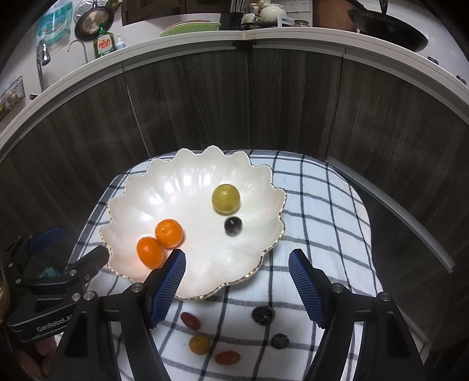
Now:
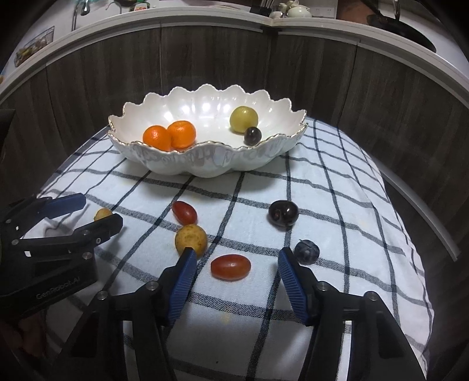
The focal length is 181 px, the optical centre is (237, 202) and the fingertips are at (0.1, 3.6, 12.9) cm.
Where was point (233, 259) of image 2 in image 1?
[228, 354]
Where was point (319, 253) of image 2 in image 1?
[289, 342]
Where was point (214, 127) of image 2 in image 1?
[199, 206]
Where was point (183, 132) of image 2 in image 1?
[171, 238]
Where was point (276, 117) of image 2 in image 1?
[257, 192]
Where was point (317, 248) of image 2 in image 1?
[287, 340]
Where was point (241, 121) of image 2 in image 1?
[222, 204]
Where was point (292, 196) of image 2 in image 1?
[273, 290]
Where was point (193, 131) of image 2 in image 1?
[180, 232]
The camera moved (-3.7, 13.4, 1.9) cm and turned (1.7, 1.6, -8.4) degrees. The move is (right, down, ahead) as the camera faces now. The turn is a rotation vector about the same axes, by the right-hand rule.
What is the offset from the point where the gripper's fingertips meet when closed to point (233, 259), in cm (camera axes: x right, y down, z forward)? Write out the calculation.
In image 1: (228, 354)
Lens distortion: too large to triangulate
Depth by eye ≈ 12.5 cm
Right of the camera ≈ -0.2 cm
Down from the camera ≈ 4.1 cm
Offset = (right, down, depth) - fingertips = (-0.2, 4.1, 12.5) - (0.1, 3.6, 12.9) = (-0.3, 0.5, -0.4) cm
Would closing now pinch that exact spot? yes
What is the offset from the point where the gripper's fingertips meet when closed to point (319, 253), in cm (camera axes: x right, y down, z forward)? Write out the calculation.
In image 1: (289, 342)
Lens distortion: too large to triangulate
Depth by eye ≈ 13.6 cm
Right of the camera ≈ 6.9 cm
Down from the camera ≈ 4.3 cm
Offset = (right, down, depth) - fingertips = (6.9, 4.3, 13.6) - (0.1, 3.6, 12.9) = (6.8, 0.7, 0.7) cm
Would closing now pinch that exact spot? no
